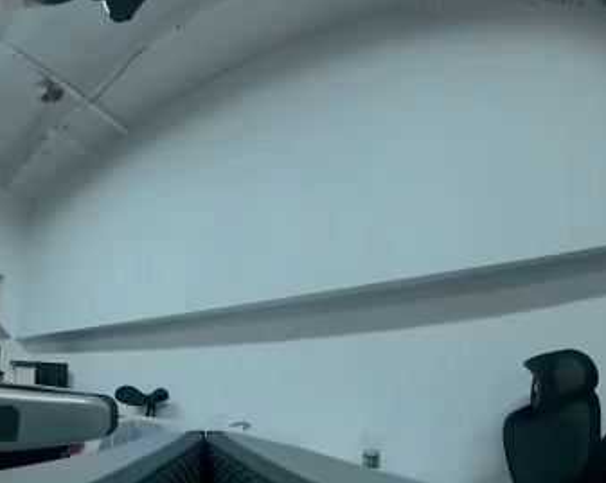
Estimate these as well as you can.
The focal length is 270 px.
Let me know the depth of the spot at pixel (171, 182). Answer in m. 1.531 m
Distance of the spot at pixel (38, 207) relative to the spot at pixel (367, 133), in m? 3.332 m
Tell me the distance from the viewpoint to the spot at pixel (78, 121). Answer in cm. 173.8 cm
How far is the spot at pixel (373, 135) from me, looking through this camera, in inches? 50.0 in
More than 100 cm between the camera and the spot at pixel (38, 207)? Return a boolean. true
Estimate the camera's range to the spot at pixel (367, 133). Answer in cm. 127.8 cm
